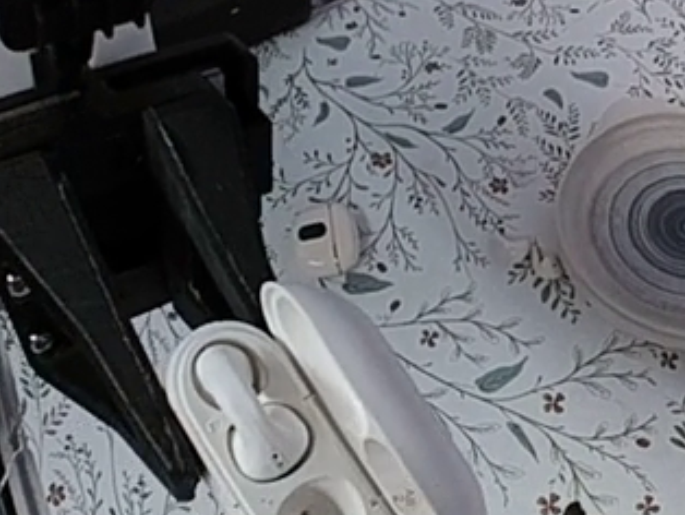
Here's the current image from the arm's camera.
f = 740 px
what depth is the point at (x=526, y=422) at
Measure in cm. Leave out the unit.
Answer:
41
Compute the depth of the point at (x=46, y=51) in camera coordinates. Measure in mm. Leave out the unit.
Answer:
167
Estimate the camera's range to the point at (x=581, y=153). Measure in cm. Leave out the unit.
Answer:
48
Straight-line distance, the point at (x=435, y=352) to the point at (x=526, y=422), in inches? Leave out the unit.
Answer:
3
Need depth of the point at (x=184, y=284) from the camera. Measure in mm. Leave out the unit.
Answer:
189
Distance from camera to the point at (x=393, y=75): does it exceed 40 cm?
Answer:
yep
